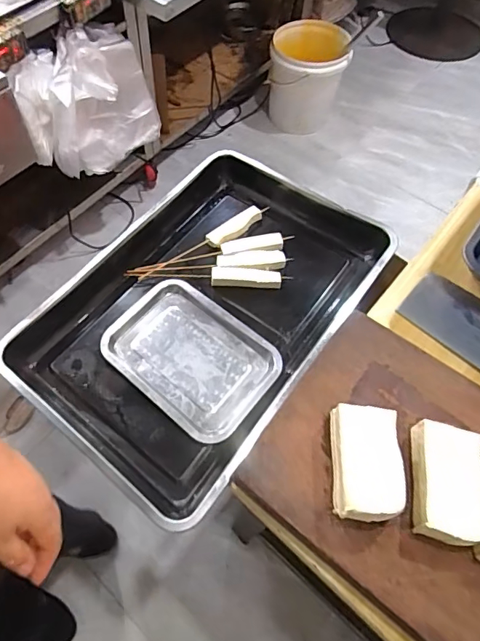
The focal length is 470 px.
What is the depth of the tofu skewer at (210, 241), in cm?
87.3
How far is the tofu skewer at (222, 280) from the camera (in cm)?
83.3
